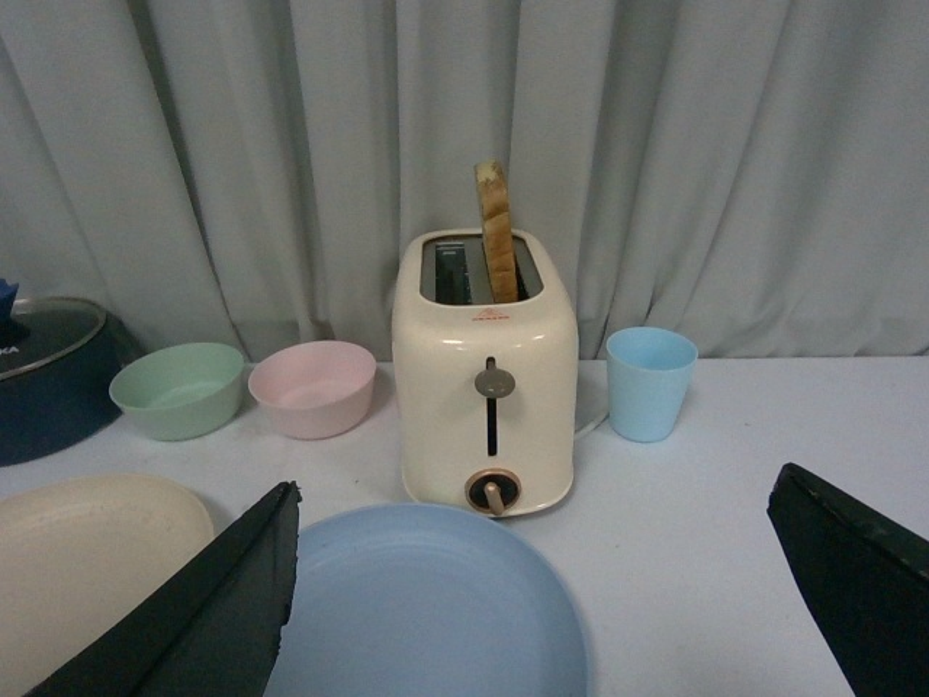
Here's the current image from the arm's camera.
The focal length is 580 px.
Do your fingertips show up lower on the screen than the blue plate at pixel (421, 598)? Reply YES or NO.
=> NO
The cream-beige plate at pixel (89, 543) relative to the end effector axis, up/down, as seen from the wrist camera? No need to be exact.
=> down by 259 mm
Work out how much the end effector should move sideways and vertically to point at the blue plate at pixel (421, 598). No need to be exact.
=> left by 37 mm, down by 255 mm
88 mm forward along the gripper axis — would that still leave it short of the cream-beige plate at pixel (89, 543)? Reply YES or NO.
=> YES
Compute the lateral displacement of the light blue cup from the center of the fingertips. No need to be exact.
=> right by 148 mm
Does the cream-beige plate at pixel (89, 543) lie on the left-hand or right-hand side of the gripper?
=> left
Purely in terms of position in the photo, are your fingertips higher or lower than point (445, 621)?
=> higher
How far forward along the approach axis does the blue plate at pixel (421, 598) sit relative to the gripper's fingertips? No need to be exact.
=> around 169 mm
